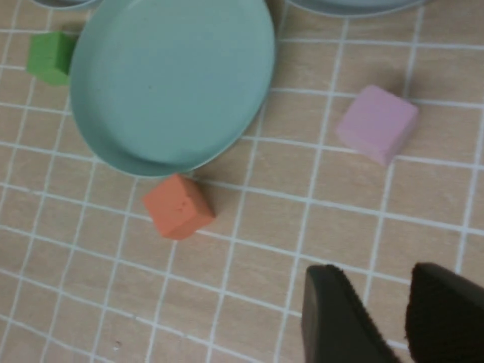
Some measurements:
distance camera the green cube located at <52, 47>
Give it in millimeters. approximately 419 mm
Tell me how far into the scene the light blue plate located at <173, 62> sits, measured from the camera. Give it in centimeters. approximately 39.7 cm
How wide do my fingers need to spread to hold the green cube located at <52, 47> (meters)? approximately 0.041 m
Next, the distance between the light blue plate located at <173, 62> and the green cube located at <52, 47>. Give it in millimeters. approximately 115 mm
